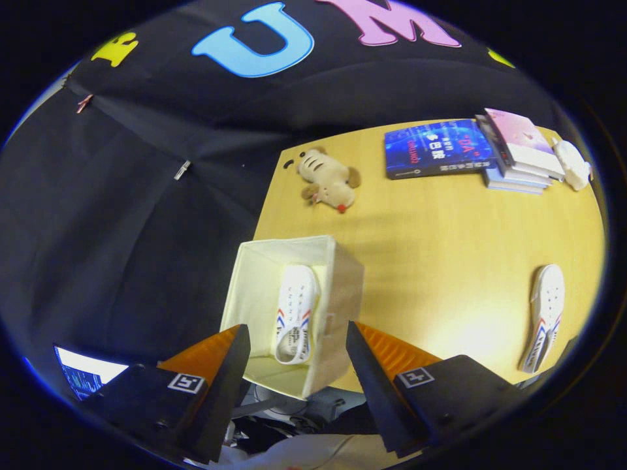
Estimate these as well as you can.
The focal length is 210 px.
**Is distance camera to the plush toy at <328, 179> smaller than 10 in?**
no

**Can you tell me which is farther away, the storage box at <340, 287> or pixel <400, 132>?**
pixel <400, 132>

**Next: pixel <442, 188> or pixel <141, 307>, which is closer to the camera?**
pixel <442, 188>

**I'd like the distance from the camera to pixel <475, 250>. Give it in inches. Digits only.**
12.9

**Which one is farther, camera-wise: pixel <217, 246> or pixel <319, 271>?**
pixel <217, 246>

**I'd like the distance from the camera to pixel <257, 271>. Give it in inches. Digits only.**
16.7

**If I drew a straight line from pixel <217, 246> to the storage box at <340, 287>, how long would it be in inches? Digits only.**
31.7

